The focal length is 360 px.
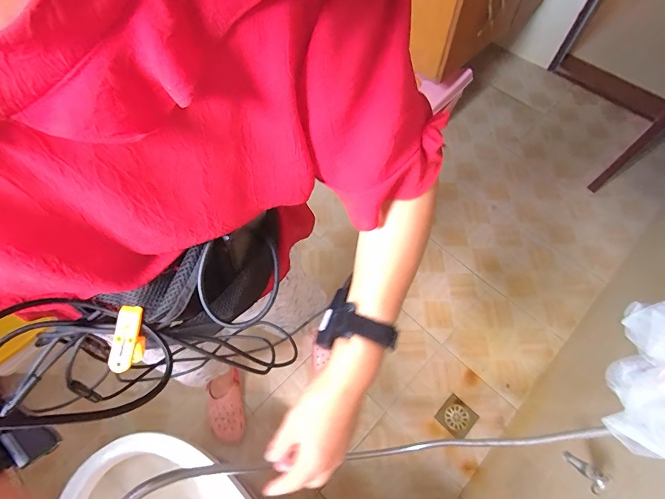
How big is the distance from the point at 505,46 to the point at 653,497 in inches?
82.48

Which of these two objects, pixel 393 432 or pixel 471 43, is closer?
pixel 393 432

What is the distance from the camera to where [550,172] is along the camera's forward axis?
1555 millimetres

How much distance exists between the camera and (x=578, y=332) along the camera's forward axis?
119.4 centimetres

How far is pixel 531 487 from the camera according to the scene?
2.992ft

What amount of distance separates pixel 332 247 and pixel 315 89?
1145mm

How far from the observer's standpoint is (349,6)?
197mm

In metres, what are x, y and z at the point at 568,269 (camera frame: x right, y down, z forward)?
(0.884, 0.074, 1.361)

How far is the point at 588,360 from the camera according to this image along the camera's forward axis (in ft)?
3.720

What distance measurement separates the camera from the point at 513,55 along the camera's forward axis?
1917mm

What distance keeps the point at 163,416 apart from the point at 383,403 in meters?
0.689

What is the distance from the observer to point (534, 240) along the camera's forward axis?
142.1cm

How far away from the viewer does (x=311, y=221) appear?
0.535 m

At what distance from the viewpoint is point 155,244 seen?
0.921ft

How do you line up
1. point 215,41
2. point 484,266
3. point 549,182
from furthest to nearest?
point 549,182 → point 484,266 → point 215,41

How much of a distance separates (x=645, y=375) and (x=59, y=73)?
0.590m

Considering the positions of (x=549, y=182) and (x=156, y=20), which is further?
(x=549, y=182)

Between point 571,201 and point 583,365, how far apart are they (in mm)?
704

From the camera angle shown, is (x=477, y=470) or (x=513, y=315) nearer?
(x=477, y=470)

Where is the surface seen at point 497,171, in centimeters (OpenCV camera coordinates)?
(69.6, -33.0, 152.8)

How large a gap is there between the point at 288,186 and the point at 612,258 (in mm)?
1567

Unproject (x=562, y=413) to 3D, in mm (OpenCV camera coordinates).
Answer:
(677, 482, 1068)

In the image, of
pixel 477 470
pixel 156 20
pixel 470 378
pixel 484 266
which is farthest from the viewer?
pixel 484 266
